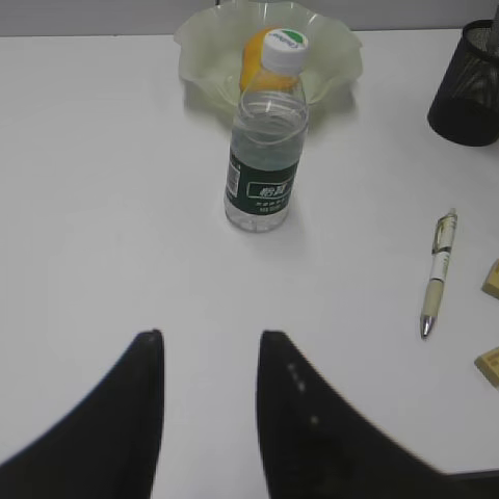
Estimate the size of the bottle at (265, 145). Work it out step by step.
Real span ≈ 16.8 cm
Endpoints: (249, 230), (289, 29)
Span in pixels = sqrt((289 - 249)^2 + (230 - 29)^2) = 205 px
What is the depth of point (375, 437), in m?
0.076
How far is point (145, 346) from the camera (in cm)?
10.7
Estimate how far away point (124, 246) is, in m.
0.438
